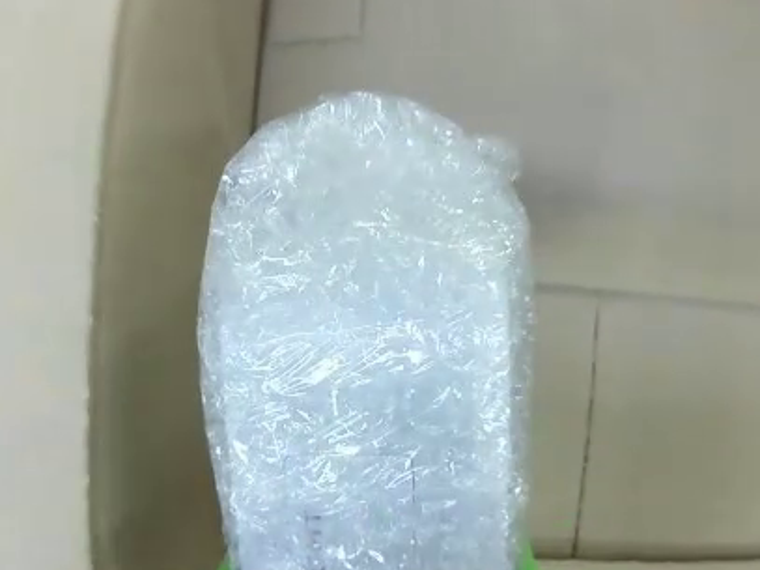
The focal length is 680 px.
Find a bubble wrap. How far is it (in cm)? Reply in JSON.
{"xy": [366, 326], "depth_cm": 9.5}
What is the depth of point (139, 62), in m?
0.143
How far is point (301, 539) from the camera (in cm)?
10.1
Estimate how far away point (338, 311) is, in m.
0.095
